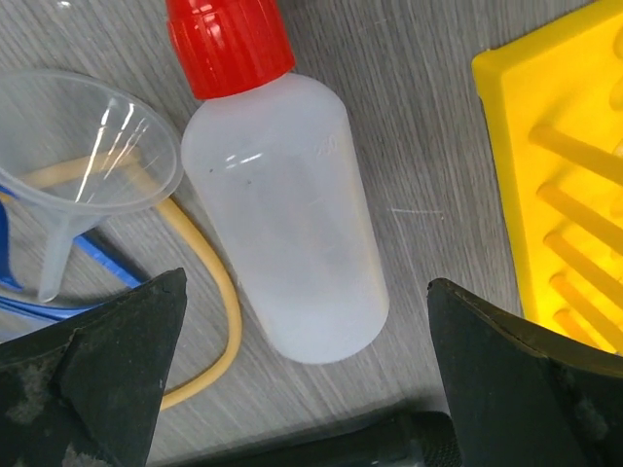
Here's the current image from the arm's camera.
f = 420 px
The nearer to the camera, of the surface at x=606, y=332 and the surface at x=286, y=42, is the surface at x=286, y=42.
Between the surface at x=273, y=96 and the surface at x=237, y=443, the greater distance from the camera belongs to the surface at x=237, y=443.
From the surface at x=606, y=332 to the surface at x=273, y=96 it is 20.7 cm.
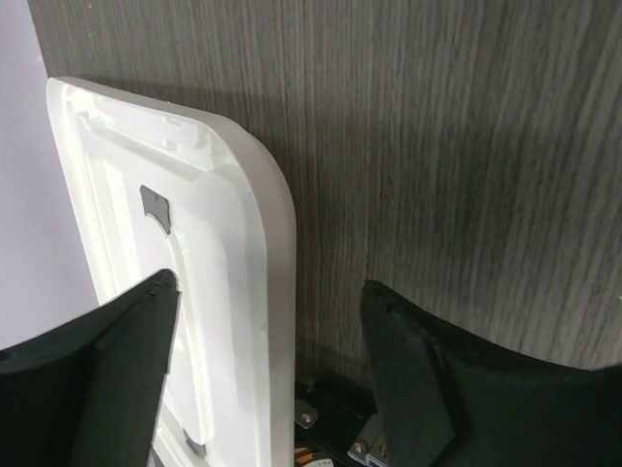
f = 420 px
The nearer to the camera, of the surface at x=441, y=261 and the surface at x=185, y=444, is the surface at x=441, y=261.
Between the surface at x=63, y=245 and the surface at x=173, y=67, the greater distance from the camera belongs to the surface at x=63, y=245.
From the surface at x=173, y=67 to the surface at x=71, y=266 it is 22.3 cm.
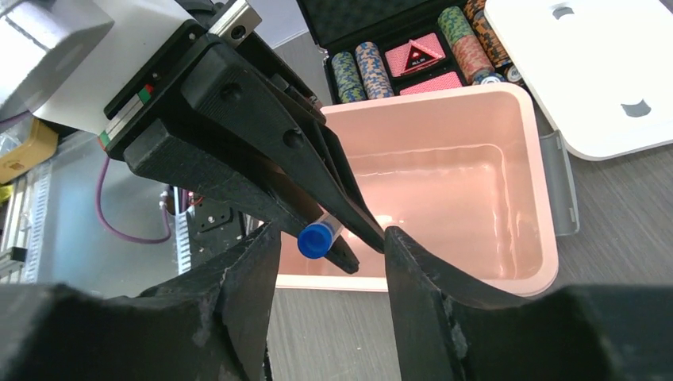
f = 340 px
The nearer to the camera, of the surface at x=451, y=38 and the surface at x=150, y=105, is the surface at x=150, y=105.
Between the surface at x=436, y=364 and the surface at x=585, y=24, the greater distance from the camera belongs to the surface at x=585, y=24.
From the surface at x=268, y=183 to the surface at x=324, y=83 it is 51.0 cm.
